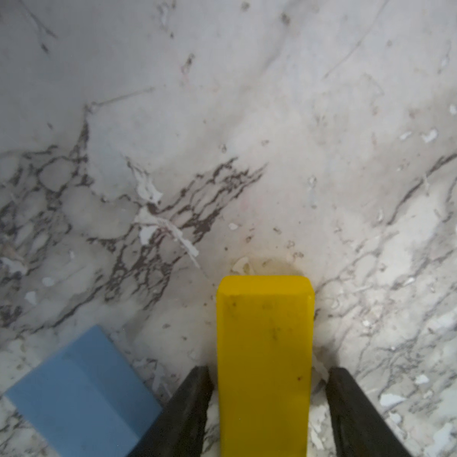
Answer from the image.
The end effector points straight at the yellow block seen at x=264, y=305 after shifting 0 centimetres left and 4 centimetres up.
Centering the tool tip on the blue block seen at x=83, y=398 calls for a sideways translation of 6 centimetres left.
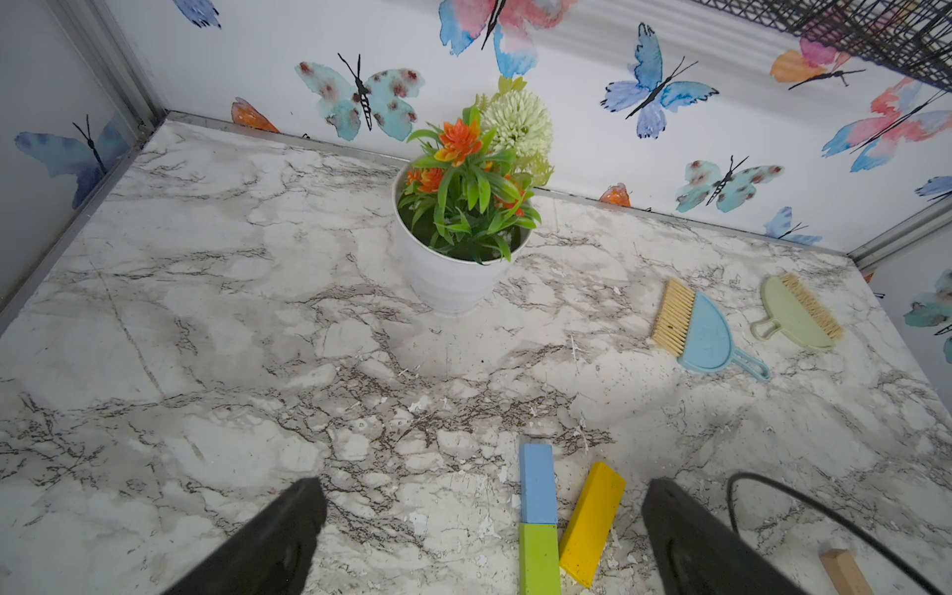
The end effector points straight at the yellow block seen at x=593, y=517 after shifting 10 centimetres right and 20 centimetres down.
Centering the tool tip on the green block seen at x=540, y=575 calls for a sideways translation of 5 centimetres right.
